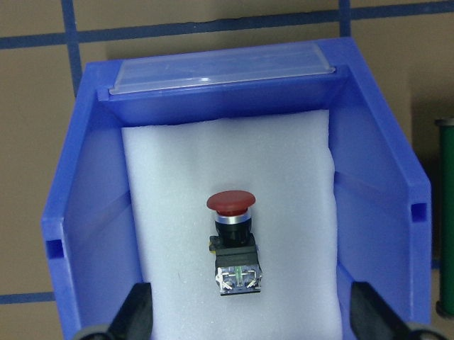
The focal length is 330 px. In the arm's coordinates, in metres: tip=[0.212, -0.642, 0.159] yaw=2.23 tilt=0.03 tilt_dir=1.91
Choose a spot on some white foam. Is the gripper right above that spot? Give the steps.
White foam: at (274, 157)
Spot straight below the gripper: (242, 231)
Error right in the image ≈ 0.029 m
Error up in the image ≈ 0.054 m
Image right, in the arm's axes = (cos(yaw), sin(yaw)) = (cos(2.23), sin(2.23)) = (-0.612, 0.790)
Image up, in the arm's axes = (-sin(yaw), cos(yaw)) = (-0.790, -0.612)
Move = error right × image right + error up × image up = 0.029 × (-0.612, 0.790) + 0.054 × (-0.790, -0.612) = (-0.060, -0.010) m
Goal = tip + move = (0.212, -0.642) + (-0.060, -0.010) = (0.152, -0.652) m
Length of the move = √((-0.060)² + (-0.010)²) = 0.061 m
Lined up (within 0.02 m)? 0.061 ≥ 0.02, so no
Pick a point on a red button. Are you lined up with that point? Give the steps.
Red button: at (234, 202)
Spot straight below the gripper: (242, 231)
Error right in the image ≈ -0.006 m
Error up in the image ≈ 0.023 m
Image right, in the arm's axes = (cos(yaw), sin(yaw)) = (cos(2.23), sin(2.23)) = (-0.612, 0.790)
Image up, in the arm's axes = (-sin(yaw), cos(yaw)) = (-0.790, -0.612)
Move = error right × image right + error up × image up = -0.006 × (-0.612, 0.790) + 0.023 × (-0.790, -0.612) = (-0.014, -0.019) m
Goal = tip + move = (0.212, -0.642) + (-0.014, -0.019) = (0.198, -0.661) m
Length of the move = √((-0.014)² + (-0.019)²) = 0.024 m
Lined up (within 0.02 m)? 0.024 ≥ 0.02, so no
